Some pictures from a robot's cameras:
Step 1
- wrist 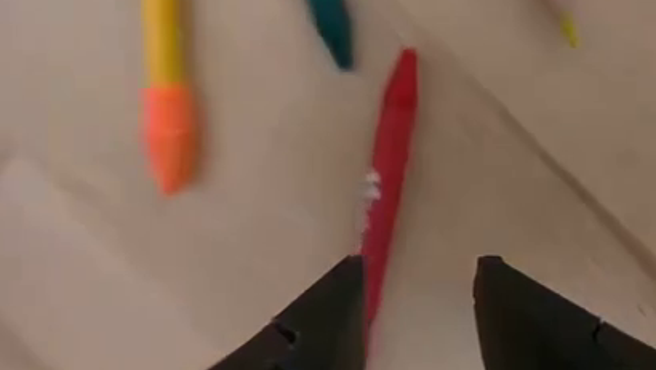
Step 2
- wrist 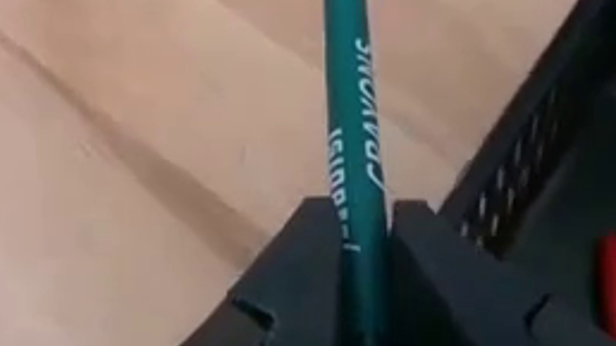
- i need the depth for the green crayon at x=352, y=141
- 11.1 cm
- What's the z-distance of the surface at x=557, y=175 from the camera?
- 19.6 cm
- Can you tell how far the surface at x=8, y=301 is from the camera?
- 19.2 cm
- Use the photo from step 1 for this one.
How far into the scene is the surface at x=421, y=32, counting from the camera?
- 10.9 cm
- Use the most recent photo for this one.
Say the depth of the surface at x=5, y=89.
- 21.1 cm
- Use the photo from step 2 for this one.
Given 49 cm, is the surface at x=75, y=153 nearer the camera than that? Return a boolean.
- true
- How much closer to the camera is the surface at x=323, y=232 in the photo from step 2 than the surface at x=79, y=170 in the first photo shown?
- 3.9 cm
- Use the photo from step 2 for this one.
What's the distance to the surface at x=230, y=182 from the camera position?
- 20.0 cm
